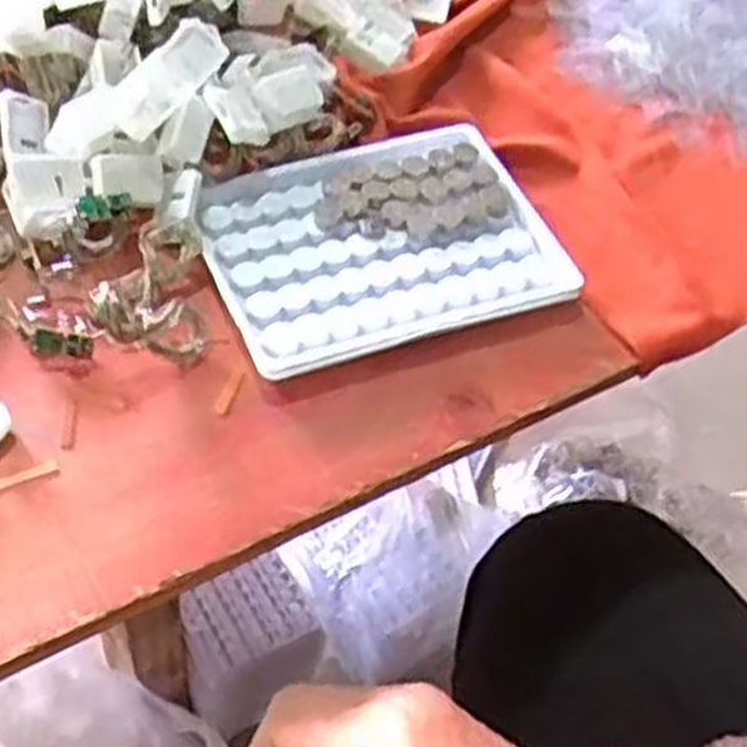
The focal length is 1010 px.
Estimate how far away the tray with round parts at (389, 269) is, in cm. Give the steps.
Edges: (218, 293), (533, 205)
Real size ≈ 12.7 cm
Apparent size = √((533 - 218)² + (293 - 205)²) = 327 px
Depth = focal length · real size / apparent size = 1010 · 12.7 / 327 = 39.2 cm
